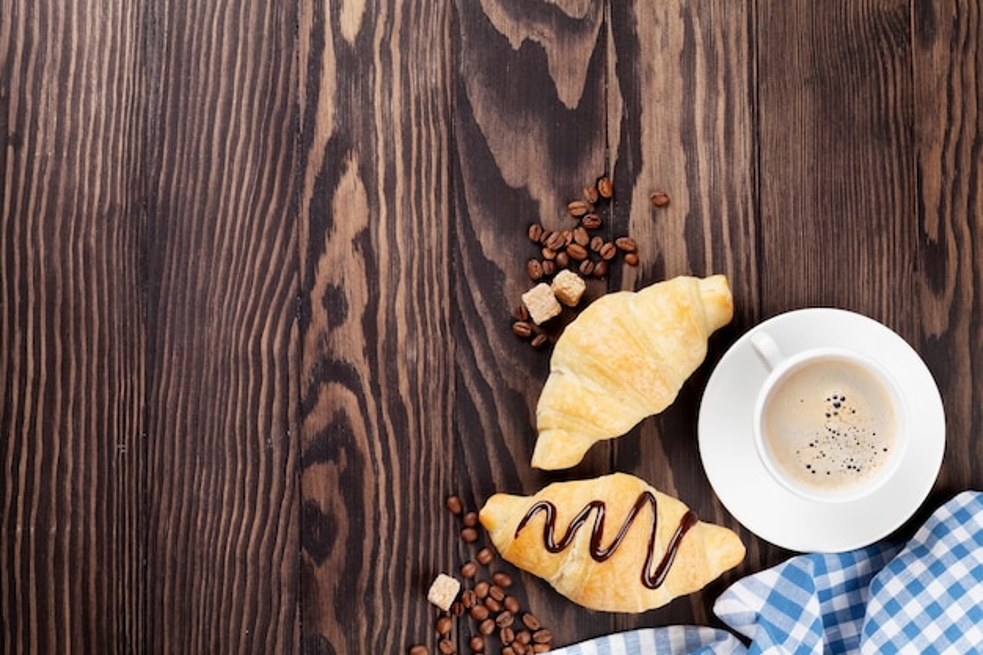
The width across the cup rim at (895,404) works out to 9 cm.
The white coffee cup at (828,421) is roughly 9 cm across.
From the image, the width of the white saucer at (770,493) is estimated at 14 cm.
